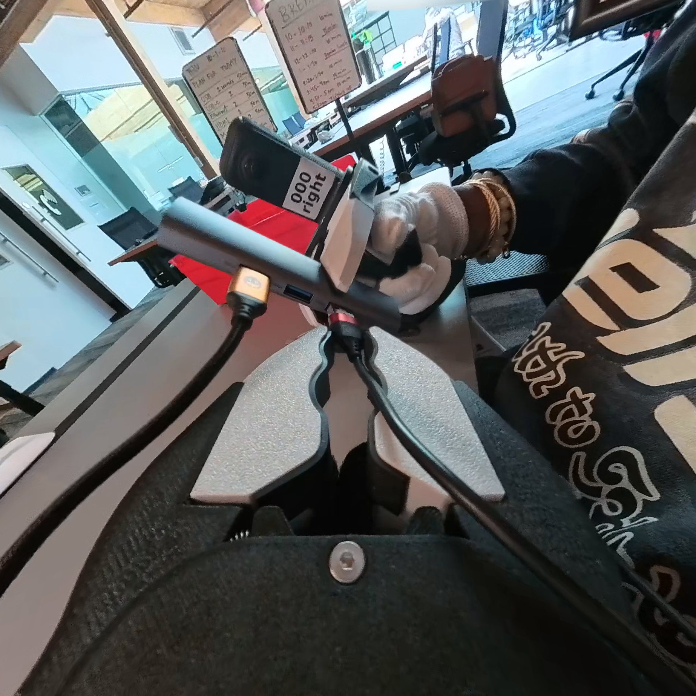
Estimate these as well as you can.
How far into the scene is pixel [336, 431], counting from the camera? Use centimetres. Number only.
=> 22.2
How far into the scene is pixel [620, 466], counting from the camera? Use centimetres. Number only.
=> 14.0
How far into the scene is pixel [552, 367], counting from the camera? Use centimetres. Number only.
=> 18.8
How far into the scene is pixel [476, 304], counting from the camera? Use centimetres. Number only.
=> 132.3
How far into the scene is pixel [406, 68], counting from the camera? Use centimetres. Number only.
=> 217.1
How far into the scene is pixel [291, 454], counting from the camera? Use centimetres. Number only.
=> 7.1
